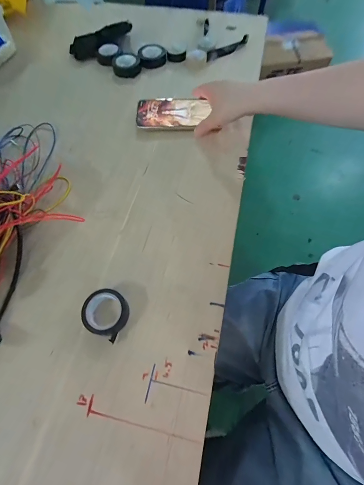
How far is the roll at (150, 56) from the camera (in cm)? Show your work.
Edges: (137, 55), (166, 55)
Actual span: about 6.5 cm
Apparent span = 166 - 137 = 29 px
Focal length: about 250 px
Distance = focal length * actual span / apparent span = 250 * 6.5 / 29 = 56.0 cm
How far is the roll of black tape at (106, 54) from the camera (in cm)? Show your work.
Edges: (97, 52), (119, 52)
Actual span: about 5.0 cm
Apparent span = 119 - 97 = 22 px
Distance = focal length * actual span / apparent span = 250 * 5.0 / 22 = 56.8 cm
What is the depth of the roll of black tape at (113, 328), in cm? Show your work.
Edges: (117, 291), (94, 334)
Actual span: about 6.2 cm
Apparent span = sqrt((117 - 94)^2 + (334 - 291)^2) = 49 px
Distance = focal length * actual span / apparent span = 250 * 6.2 / 49 = 31.6 cm
